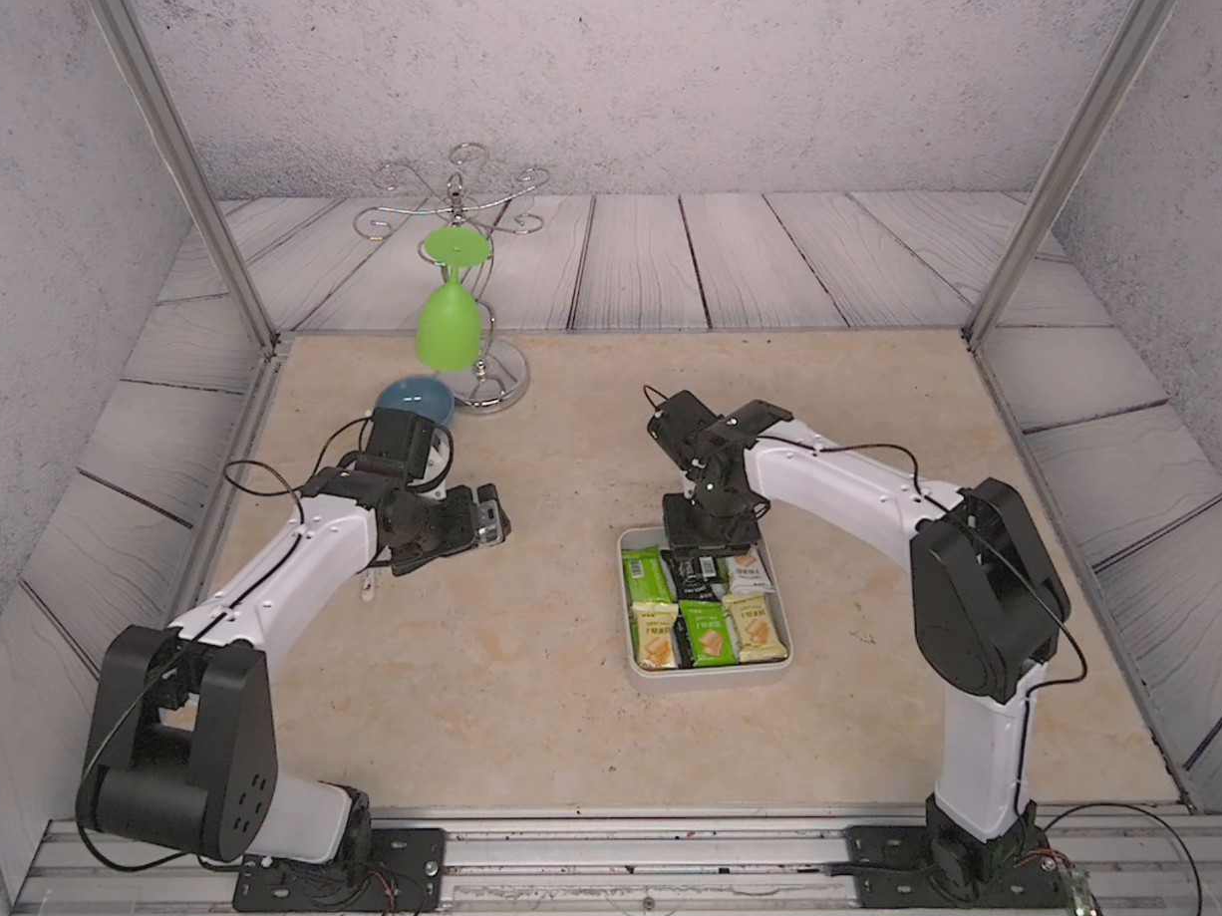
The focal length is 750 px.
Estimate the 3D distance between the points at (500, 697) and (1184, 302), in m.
0.896
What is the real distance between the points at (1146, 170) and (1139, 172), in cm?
1.4
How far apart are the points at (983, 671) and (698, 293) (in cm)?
79.6
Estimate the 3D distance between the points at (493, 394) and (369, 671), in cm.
44.0
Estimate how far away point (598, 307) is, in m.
1.237
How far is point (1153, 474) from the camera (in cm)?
90.1
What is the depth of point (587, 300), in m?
1.225
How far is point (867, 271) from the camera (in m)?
1.193
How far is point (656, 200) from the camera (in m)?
1.089
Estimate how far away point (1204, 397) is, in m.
0.824
